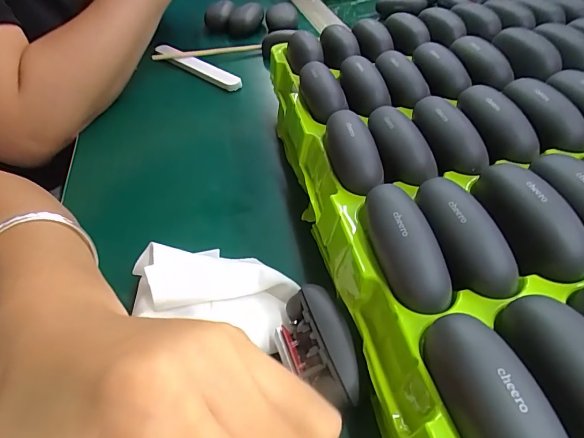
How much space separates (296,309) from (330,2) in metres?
0.54

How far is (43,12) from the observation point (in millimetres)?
474

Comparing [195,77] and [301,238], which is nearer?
[301,238]

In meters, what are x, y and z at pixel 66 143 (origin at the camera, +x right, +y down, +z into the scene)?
(-0.222, -0.075, 0.387)

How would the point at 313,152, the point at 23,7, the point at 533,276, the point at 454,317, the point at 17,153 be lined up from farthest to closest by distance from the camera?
the point at 23,7, the point at 17,153, the point at 313,152, the point at 533,276, the point at 454,317

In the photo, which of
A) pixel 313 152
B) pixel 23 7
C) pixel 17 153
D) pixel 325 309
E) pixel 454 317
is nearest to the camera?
pixel 454 317

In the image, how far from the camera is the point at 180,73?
48.9 centimetres

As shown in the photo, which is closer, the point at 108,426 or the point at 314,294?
the point at 108,426

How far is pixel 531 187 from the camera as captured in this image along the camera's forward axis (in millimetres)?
179

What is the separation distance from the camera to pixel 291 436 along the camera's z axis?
118 millimetres

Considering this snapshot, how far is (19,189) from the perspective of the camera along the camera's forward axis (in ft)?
0.91

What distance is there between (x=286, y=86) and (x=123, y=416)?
29.1cm

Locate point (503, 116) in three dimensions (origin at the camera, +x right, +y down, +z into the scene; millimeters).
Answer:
(121, -59, 226)

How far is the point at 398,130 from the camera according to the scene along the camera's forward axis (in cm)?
22.1

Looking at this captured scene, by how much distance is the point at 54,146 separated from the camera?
0.38 metres

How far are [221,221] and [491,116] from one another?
192 millimetres

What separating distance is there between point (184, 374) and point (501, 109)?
21.9 cm

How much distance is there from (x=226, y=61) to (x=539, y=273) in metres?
0.44

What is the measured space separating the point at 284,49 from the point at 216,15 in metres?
0.25

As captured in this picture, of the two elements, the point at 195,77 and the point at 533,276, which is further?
the point at 195,77

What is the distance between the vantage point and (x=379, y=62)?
29.5 cm

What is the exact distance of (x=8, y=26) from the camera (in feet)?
1.19

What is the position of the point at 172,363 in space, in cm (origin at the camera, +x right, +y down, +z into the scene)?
(-3.2, 3.9, 10.5)
